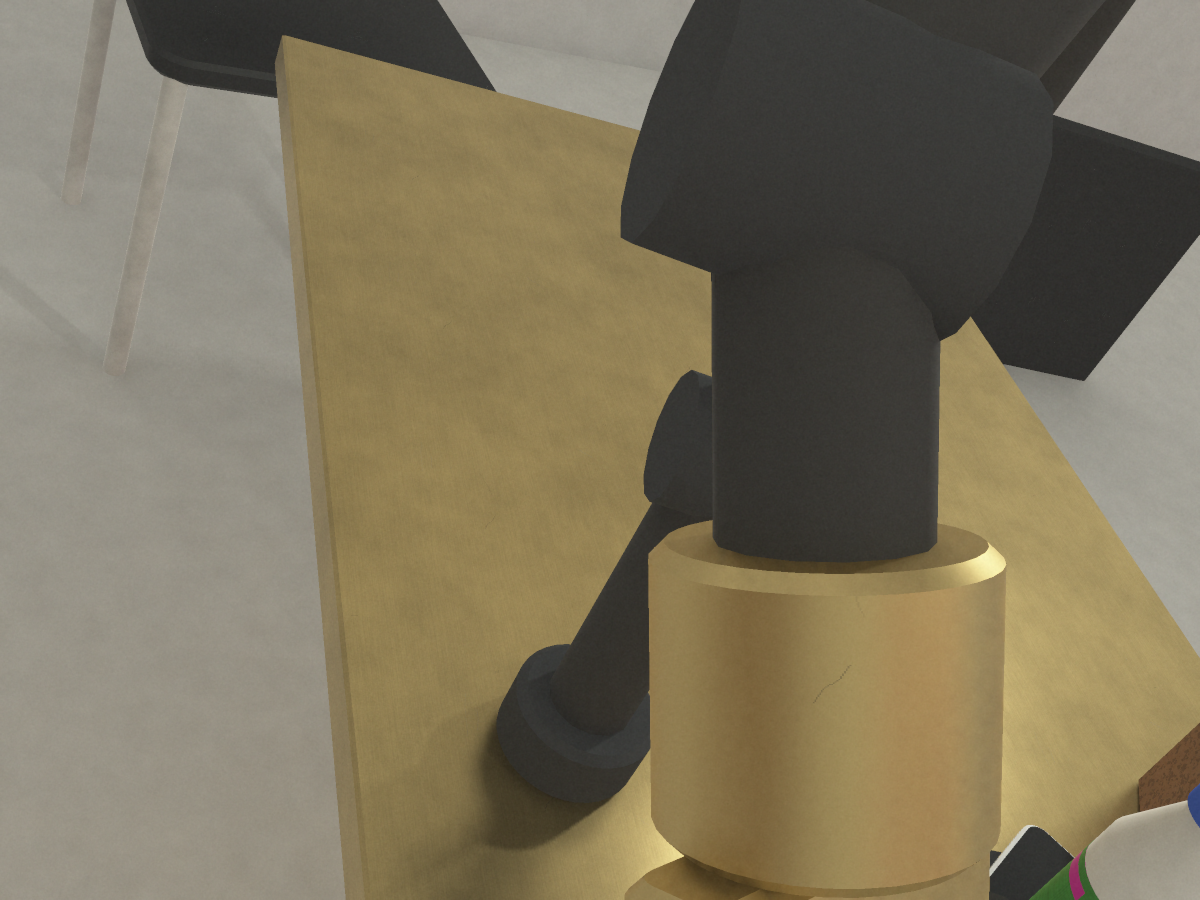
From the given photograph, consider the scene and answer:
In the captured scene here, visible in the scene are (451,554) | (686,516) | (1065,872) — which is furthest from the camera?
(451,554)

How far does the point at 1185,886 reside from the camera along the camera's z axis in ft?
1.725

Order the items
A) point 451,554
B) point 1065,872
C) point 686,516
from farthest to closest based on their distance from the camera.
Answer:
point 451,554 → point 1065,872 → point 686,516

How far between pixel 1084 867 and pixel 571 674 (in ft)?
0.761

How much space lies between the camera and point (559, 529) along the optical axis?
742mm

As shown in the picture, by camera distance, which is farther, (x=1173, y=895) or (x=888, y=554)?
(x=1173, y=895)

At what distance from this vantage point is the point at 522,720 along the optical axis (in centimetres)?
59.1

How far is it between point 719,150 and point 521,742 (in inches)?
16.80

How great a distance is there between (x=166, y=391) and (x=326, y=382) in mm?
1054

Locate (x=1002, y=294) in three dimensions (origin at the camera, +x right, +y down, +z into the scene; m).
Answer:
(0.797, -0.308, 2.618)

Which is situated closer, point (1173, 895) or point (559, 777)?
point (1173, 895)

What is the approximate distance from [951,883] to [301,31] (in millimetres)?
1528

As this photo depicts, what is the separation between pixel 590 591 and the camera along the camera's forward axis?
71.4 centimetres

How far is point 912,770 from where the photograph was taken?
22.0 centimetres

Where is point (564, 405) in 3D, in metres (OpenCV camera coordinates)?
(-0.022, -0.028, 0.831)

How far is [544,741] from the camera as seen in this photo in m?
0.584

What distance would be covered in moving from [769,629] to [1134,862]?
0.394m

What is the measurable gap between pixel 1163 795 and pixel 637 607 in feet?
1.238

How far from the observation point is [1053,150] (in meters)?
2.398

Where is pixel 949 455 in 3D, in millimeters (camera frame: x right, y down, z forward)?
(257, 4, 972)

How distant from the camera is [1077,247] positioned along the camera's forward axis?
257.5 centimetres

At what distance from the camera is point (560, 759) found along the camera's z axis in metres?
0.583

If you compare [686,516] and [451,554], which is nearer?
[686,516]
